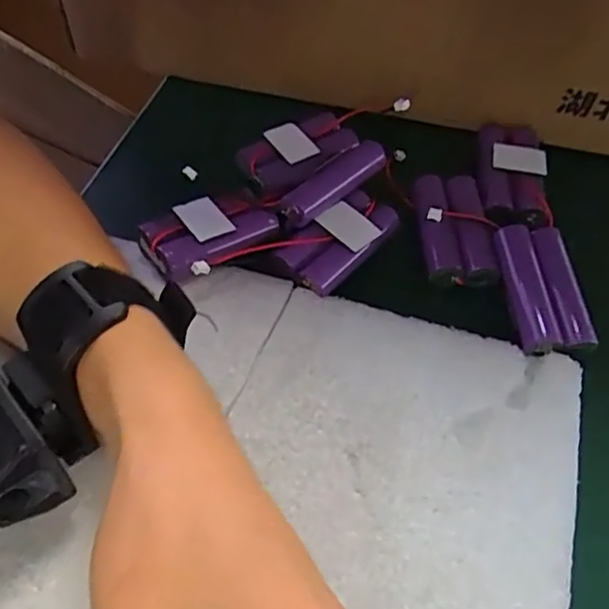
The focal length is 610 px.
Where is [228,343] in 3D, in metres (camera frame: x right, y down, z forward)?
(-0.035, 0.018, 0.283)

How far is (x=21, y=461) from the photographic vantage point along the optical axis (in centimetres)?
20.0

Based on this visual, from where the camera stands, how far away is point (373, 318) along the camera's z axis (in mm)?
297

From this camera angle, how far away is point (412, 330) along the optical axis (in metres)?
0.29

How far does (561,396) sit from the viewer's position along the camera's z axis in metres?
0.28

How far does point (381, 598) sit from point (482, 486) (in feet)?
0.20

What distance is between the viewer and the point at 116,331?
0.675 ft

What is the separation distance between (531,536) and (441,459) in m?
0.04

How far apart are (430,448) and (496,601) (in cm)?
6.1

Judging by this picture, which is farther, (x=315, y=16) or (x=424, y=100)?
(x=424, y=100)

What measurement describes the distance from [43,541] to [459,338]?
19.8 cm

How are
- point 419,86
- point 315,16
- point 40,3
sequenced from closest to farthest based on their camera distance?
point 315,16 → point 419,86 → point 40,3

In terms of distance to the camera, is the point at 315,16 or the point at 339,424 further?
the point at 315,16

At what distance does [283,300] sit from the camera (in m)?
0.30

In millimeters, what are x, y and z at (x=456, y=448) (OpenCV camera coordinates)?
(64, 60, 256)

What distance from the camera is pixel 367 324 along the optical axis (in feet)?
0.97

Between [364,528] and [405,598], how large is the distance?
2.8cm

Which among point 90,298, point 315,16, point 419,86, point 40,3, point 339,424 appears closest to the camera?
point 90,298

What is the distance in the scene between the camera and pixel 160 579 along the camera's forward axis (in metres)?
0.15

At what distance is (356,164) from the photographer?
336 mm

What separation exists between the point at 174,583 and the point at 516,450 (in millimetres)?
161

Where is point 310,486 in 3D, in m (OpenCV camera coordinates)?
(0.002, 0.073, 0.245)

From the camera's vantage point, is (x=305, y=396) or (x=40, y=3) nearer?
(x=305, y=396)
